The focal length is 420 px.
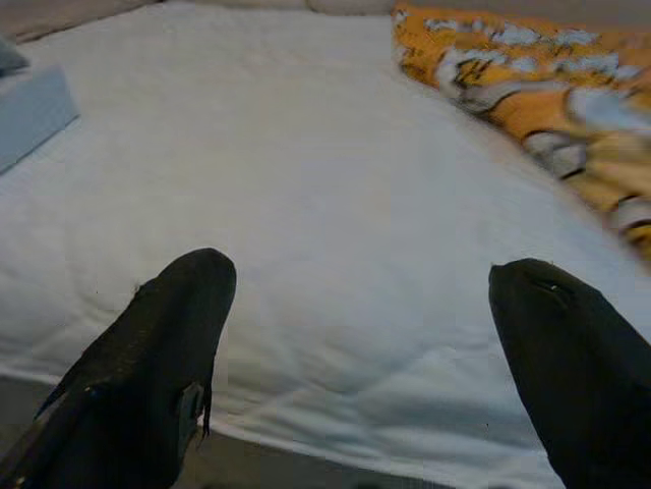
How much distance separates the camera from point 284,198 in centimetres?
41.8

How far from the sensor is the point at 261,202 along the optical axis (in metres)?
0.411

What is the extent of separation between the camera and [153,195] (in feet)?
1.351

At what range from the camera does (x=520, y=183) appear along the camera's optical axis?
0.454 metres

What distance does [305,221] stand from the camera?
15.39 inches

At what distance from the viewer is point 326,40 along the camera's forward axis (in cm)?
88.8

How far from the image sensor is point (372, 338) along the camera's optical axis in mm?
314

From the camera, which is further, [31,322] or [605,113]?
[605,113]

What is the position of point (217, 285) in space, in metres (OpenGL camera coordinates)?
(-0.024, -0.009, -0.091)

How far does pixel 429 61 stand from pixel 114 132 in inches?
20.59

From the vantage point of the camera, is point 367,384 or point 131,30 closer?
point 367,384

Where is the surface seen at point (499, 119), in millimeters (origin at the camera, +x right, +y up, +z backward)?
(235, 170, -564)

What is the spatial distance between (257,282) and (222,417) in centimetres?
10.8

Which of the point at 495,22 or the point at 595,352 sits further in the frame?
the point at 495,22

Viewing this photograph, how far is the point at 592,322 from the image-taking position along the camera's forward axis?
0.226ft

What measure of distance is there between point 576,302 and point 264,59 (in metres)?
0.807

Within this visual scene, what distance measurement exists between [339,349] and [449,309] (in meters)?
0.093

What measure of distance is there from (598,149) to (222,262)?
45.6cm

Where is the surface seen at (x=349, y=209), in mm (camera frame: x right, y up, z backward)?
(21, 34, -408)

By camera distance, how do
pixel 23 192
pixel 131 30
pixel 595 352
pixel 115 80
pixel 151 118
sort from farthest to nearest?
pixel 131 30
pixel 115 80
pixel 151 118
pixel 23 192
pixel 595 352

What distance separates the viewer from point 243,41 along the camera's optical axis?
862 millimetres

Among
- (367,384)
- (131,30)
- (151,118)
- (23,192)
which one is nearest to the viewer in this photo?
(367,384)

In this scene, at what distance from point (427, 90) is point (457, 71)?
52 mm
